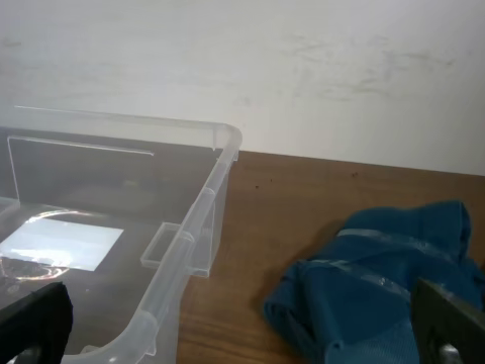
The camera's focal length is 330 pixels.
You're trying to reach the teal garment at pixel 383,283. Move left or right? right
gripper pushed 10 inches where it points... still short of the teal garment at pixel 383,283? no
